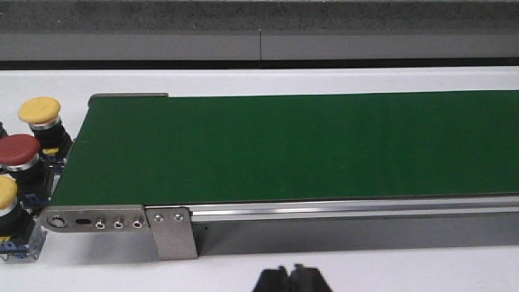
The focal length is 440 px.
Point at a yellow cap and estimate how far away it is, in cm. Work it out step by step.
Location: (39, 110)
Opposite edges: (19, 110), (59, 110)
Size in the image = 59 - 19 = 40 px
True size ≈ 3.7 cm
Depth = focal length × true size / size in the image = 440 × 3.7 / 40 = 40.7 cm
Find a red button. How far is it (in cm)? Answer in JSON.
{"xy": [19, 148], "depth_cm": 38.5}
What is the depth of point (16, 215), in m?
0.37
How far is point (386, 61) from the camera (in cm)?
63.0
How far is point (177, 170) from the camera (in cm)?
37.9
